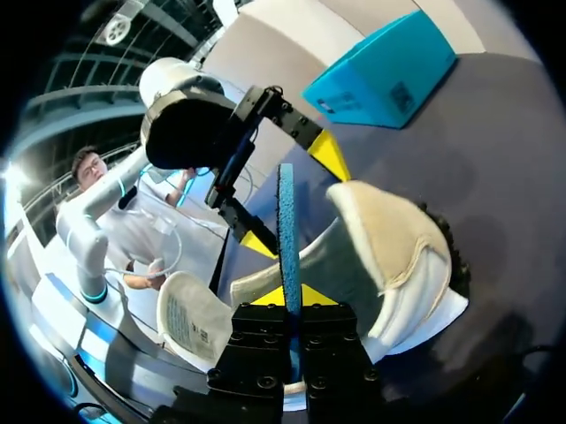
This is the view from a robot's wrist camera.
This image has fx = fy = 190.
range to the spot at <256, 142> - 179 centimetres
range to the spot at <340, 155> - 12 centimetres
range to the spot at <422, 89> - 21 centimetres
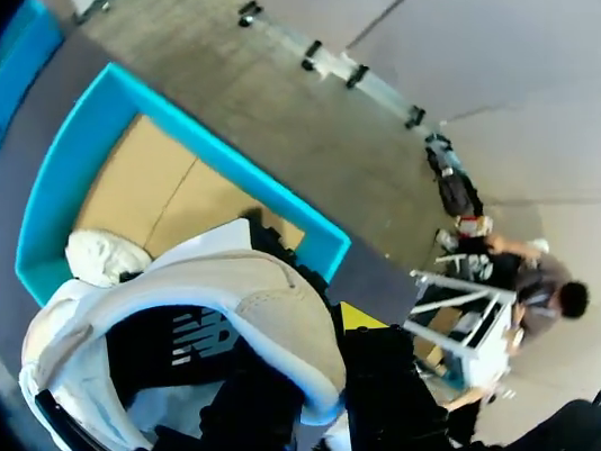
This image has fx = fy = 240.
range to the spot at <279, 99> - 113 centimetres
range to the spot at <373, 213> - 134 centimetres
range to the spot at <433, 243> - 151 centimetres
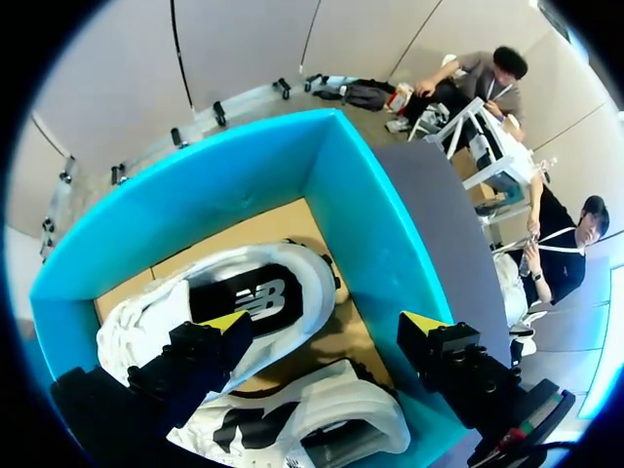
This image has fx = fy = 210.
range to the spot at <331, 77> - 134 centimetres
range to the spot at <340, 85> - 138 centimetres
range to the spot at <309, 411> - 13 centimetres
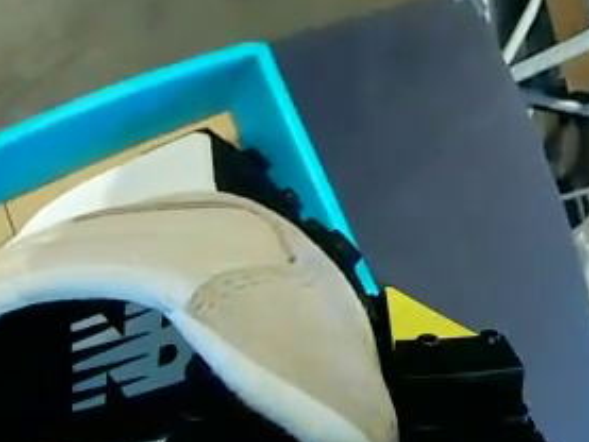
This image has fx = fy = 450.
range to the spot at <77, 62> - 103 centimetres
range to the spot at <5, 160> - 23 centimetres
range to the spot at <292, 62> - 39 centimetres
